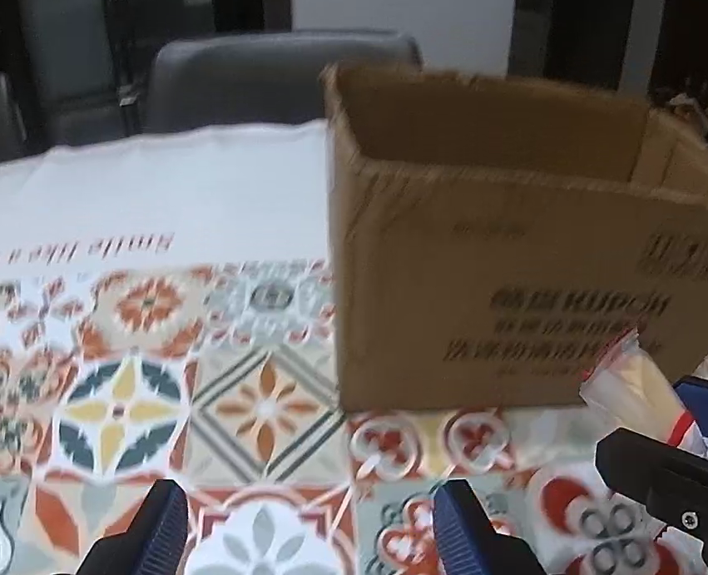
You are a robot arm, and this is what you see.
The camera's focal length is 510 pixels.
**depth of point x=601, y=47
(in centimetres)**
approximately 250.2 cm

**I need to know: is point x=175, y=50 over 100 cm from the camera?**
nope

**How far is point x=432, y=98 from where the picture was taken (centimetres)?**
approximately 30.7 cm

